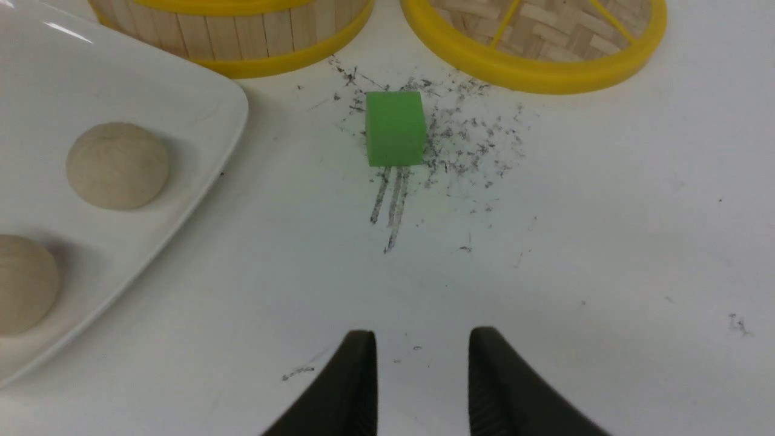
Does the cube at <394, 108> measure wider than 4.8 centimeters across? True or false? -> False.
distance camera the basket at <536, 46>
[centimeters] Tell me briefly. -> That's 40.4 centimeters.
